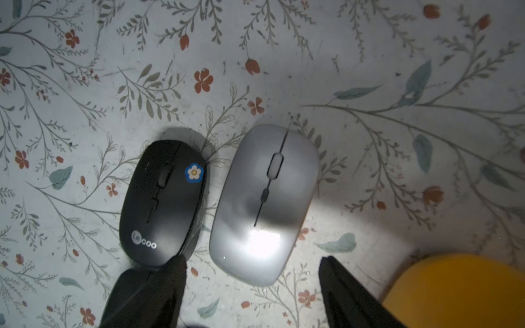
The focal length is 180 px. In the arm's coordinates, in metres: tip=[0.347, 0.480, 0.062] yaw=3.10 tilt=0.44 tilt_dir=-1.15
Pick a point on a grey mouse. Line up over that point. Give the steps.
Grey mouse: at (268, 188)
Spot straight below the gripper: (263, 240)
Error right in the picture ≈ 0.003 m
Error up in the picture ≈ 0.032 m
Picture right, in the arm's axes = (cos(yaw), sin(yaw)) = (cos(3.10), sin(3.10)) = (-0.999, 0.042)
Picture up, in the arm's axes = (-sin(yaw), cos(yaw)) = (-0.042, -0.999)
Move = error right × picture right + error up × picture up = 0.003 × (-0.999, 0.042) + 0.032 × (-0.042, -0.999) = (-0.004, -0.032) m
Goal = tip + move = (0.347, 0.480) + (-0.004, -0.032) = (0.343, 0.448) m
Length of the move = √((-0.004)² + (-0.032)²) = 0.032 m
Lined up before the move (within 0.02 m)? 0.032 ≥ 0.02, so no
